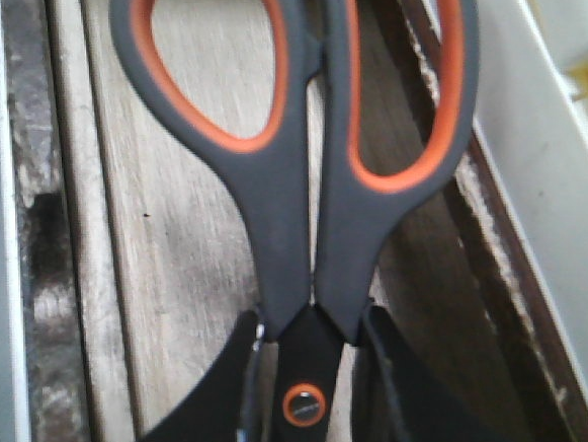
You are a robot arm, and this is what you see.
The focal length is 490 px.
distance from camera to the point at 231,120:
20.8 centimetres.
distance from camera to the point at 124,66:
10.5 centimetres.
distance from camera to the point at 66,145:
14.3 centimetres.
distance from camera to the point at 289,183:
11.0 centimetres.
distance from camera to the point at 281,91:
10.4 centimetres.
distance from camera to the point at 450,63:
10.9 centimetres.
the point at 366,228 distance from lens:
11.4 centimetres.
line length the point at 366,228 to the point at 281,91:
3.6 centimetres.
